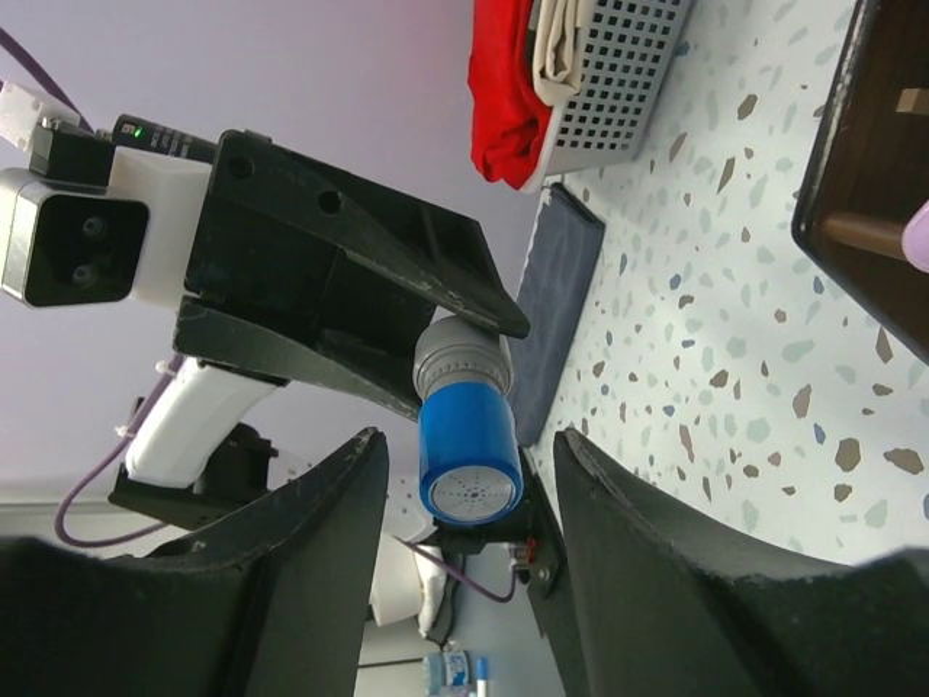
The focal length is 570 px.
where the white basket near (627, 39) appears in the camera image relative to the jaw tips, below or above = Above
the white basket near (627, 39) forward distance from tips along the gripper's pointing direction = 388 millimeters
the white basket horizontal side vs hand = Right
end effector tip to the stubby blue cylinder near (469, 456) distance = 9 millimeters
